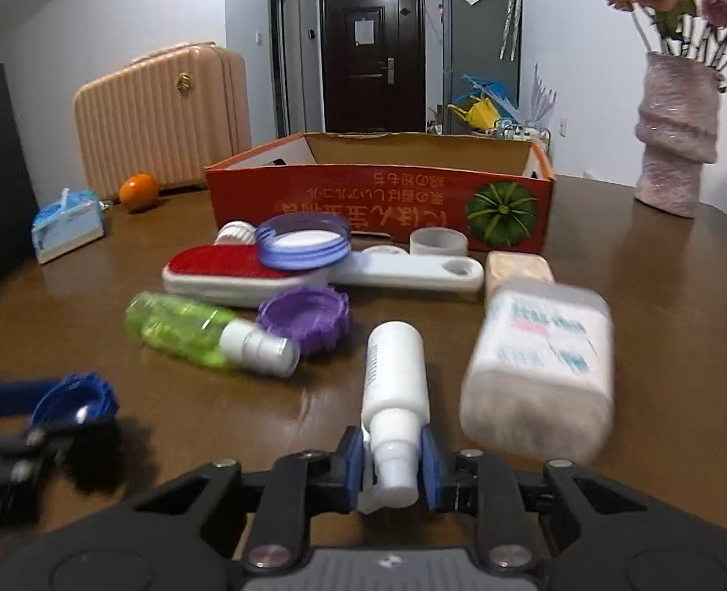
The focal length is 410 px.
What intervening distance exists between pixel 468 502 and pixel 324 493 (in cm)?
3.7

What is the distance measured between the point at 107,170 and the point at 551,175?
68.5cm

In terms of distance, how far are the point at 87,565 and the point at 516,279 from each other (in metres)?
0.217

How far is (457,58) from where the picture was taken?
8.535ft

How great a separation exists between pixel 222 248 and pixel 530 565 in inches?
11.70

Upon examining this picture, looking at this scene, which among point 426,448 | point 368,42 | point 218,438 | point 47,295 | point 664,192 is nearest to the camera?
point 426,448

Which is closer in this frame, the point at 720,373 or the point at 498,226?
the point at 720,373

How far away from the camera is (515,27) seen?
2.373 m

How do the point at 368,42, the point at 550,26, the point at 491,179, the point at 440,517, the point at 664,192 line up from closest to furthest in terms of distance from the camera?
the point at 440,517
the point at 491,179
the point at 664,192
the point at 550,26
the point at 368,42

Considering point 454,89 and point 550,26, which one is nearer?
point 550,26

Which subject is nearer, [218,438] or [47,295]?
[218,438]

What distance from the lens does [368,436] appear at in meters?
0.149

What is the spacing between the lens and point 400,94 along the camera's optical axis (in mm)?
4374

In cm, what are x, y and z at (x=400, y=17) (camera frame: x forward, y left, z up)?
(390.1, -35.2, 320.1)

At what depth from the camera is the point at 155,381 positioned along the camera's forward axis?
0.221 meters

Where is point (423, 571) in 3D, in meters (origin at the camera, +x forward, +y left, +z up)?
(0.053, -0.009, -0.042)

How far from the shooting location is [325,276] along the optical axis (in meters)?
0.272

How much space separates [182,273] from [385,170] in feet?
0.585

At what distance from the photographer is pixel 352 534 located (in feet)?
0.447

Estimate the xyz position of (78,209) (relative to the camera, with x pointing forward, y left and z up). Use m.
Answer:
(0.443, 0.379, 0.124)

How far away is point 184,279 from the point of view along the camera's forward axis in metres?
0.276

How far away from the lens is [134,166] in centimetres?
59.5

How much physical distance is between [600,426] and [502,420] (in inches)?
1.65
